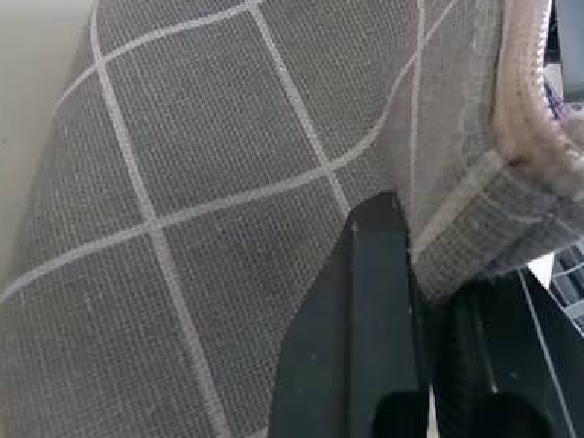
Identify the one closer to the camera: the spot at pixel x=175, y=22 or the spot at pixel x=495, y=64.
spot at pixel x=495, y=64
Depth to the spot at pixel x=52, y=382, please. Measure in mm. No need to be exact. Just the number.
107
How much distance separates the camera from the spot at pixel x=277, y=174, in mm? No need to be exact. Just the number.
111
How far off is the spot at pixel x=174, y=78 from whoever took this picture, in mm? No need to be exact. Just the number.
121
